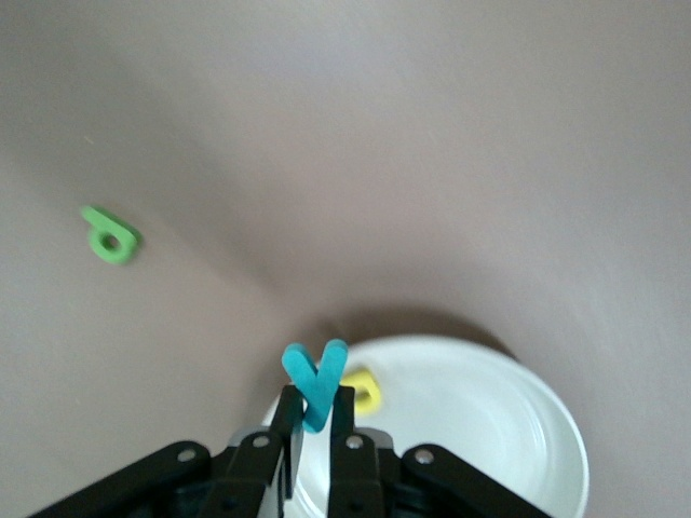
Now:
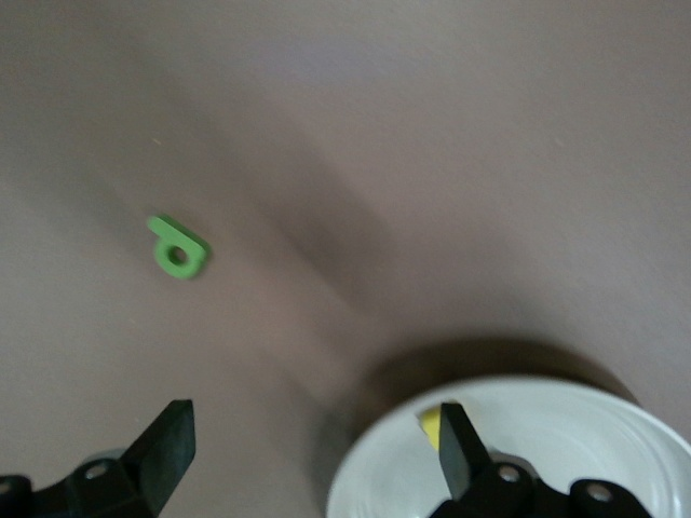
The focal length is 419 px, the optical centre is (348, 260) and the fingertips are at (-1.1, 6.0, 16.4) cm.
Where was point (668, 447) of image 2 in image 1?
[547, 405]
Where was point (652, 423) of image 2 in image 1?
[534, 383]
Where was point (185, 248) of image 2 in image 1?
[117, 236]
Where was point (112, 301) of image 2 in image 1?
[50, 287]
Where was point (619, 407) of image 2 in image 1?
[508, 369]
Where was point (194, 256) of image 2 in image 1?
[126, 242]
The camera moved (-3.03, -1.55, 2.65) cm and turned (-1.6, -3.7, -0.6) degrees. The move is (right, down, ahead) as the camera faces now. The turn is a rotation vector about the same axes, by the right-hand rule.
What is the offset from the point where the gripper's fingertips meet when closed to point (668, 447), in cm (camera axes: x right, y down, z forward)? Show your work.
In image 1: (547, 405)
Lens distortion: small
Corrected for the turn = (547, 405) rotated by (1.6, 3.7, 0.6) degrees = (578, 399)
Parallax in x = 578 - 668 = -90 px
Pixels from centre = 578 - 348 = 230 px
Depth = (focal length * move right - pixels from centre * move ahead) / parallax = (419 * (-3.03) - 230 * 2.65) / (-90) = (-1269.57 - 609.5) / (-90) = -1879.07 / (-90) = 20.9 cm
Right of the camera ~ 16.2 cm
Down from the camera ~ 9.4 cm
From the fingertips = (right, down, depth) - fingertips = (16.2, 9.4, 20.9) - (-1.1, 6.0, 16.4) = (17.3, 3.4, 4.5) cm
Would the fingertips close on that exact spot? no
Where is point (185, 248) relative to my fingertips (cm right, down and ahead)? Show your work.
In image 1: (117, 236)
Lens distortion: small
Corrected for the turn = (117, 236) rotated by (1.6, 3.7, 0.6) degrees = (151, 223)
Parallax in x = 151 - 185 = -34 px
Pixels from centre = 151 - 348 = -197 px
Depth = (focal length * move right - pixels from centre * move ahead) / parallax = (419 * (-3.03) - (-197) * 2.65) / (-34) = (-1269.57 - (-522.05)) / (-34) = -747.52 / (-34) = 22.0 cm
Right of the camera = (x - centre x) * depth / focal length = (185 - 348) * 22.0 / 419 = -8.6 cm
Down from the camera = (y - centre y) * depth / focal length = (248 - 260) * 22.0 / 419 = -0.6 cm
From the fingertips = (right, down, depth) - fingertips = (-8.6, -0.6, 22.0) - (-1.1, 6.0, 16.4) = (-7.5, -6.6, 5.6) cm
Would the fingertips close on that exact spot? no
